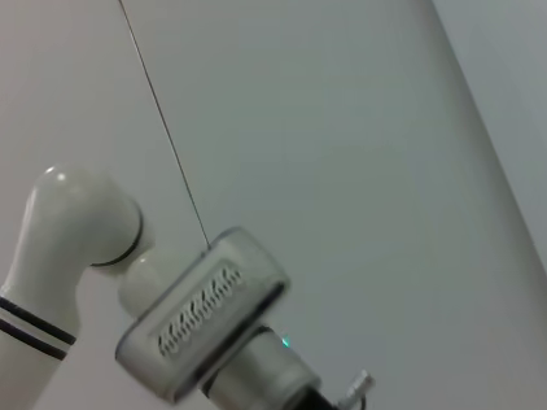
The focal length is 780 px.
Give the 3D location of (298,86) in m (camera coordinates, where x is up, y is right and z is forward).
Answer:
(0.145, 0.031, 0.966)

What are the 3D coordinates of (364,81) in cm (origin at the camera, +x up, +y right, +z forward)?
(15.5, 11.4, 98.1)

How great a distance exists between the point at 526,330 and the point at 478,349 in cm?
6.6

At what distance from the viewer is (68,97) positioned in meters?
0.92

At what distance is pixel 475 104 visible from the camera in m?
0.99

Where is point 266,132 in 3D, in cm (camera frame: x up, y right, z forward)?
(8.6, -0.8, 94.6)

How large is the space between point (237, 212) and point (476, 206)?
0.30 metres

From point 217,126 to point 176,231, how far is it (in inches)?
5.33

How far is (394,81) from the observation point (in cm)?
98.7

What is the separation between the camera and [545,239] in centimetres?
90.5

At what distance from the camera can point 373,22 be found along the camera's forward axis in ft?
3.28

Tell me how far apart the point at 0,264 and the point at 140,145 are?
0.647 feet

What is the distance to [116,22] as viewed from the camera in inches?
37.17

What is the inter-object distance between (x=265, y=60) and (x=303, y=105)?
0.07m

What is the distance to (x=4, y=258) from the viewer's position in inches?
34.06

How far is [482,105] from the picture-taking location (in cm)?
95.2

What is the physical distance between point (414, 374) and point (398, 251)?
14.7 centimetres

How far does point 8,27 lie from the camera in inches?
36.28
